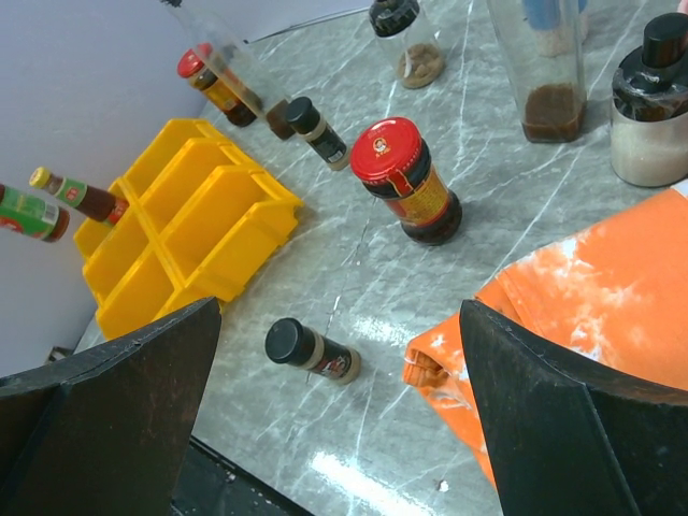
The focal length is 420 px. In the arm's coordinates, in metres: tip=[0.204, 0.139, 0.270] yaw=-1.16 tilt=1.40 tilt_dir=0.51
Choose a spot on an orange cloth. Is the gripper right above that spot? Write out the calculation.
Orange cloth: at (603, 292)
Spot straight below the gripper: (512, 409)
Error right in the picture ≈ 0.087 m
Error up in the picture ≈ 0.072 m
Picture right, in the arm's axes = (cos(yaw), sin(yaw)) = (cos(-1.16), sin(-1.16)) = (0.399, -0.917)
Picture up, in the arm's axes = (-sin(yaw), cos(yaw)) = (0.917, 0.399)
Move = error right × picture right + error up × picture up = 0.087 × (0.399, -0.917) + 0.072 × (0.917, 0.399) = (0.101, -0.051) m
Target = tip + move = (0.204, 0.139) + (0.101, -0.051) = (0.305, 0.088) m
Length of the move = √(0.101² + (-0.051)²) = 0.113 m
Lined up (within 0.02 m)? 0.113 ≥ 0.02, so no
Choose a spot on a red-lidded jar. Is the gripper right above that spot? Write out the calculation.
Red-lidded jar: at (390, 155)
Spot straight below the gripper: (512, 409)
Error right in the picture ≈ -0.037 m
Error up in the picture ≈ 0.187 m
Picture right, in the arm's axes = (cos(yaw), sin(yaw)) = (cos(-1.16), sin(-1.16)) = (0.399, -0.917)
Picture up, in the arm's axes = (-sin(yaw), cos(yaw)) = (0.917, 0.399)
Move = error right × picture right + error up × picture up = -0.037 × (0.399, -0.917) + 0.187 × (0.917, 0.399) = (0.157, 0.109) m
Target = tip + move = (0.204, 0.139) + (0.157, 0.109) = (0.361, 0.248) m
Length of the move = √(0.157² + 0.109²) = 0.191 m
Lined up (within 0.02 m)? 0.191 ≥ 0.02, so no
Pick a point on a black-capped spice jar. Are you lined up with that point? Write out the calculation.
Black-capped spice jar: at (295, 344)
Spot straight below the gripper: (512, 409)
Error right in the picture ≈ -0.146 m
Error up in the picture ≈ 0.050 m
Picture right, in the arm's axes = (cos(yaw), sin(yaw)) = (cos(-1.16), sin(-1.16)) = (0.399, -0.917)
Picture up, in the arm's axes = (-sin(yaw), cos(yaw)) = (0.917, 0.399)
Move = error right × picture right + error up × picture up = -0.146 × (0.399, -0.917) + 0.050 × (0.917, 0.399) = (-0.012, 0.154) m
Target = tip + move = (0.204, 0.139) + (-0.012, 0.154) = (0.192, 0.293) m
Length of the move = √((-0.012)² + 0.154²) = 0.154 m
Lined up (within 0.02 m)? 0.154 ≥ 0.02, so no
